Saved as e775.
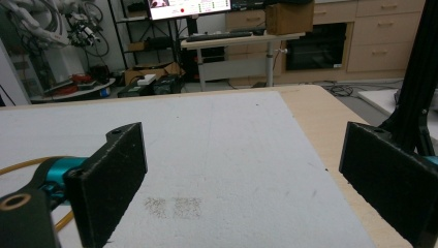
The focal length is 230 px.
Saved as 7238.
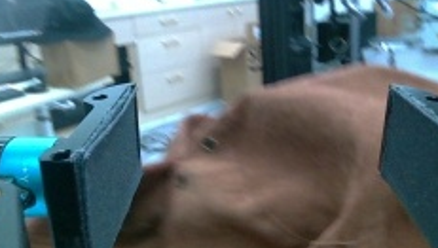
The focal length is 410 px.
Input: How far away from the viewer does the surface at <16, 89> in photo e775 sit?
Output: About 2.20 m.
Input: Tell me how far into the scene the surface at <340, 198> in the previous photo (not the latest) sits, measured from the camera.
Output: I'd estimate 0.19 m.
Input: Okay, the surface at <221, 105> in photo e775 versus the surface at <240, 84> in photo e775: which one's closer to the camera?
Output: The surface at <221, 105> in photo e775 is nearer.
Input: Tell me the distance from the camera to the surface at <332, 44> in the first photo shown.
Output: It's about 2.45 m away.
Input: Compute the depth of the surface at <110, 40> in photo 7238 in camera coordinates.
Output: Roughly 1.68 m.
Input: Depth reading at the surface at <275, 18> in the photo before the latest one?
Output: The camera is 1.39 m from the surface at <275, 18> in the photo before the latest one.
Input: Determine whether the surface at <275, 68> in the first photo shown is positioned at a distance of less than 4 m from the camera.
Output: yes
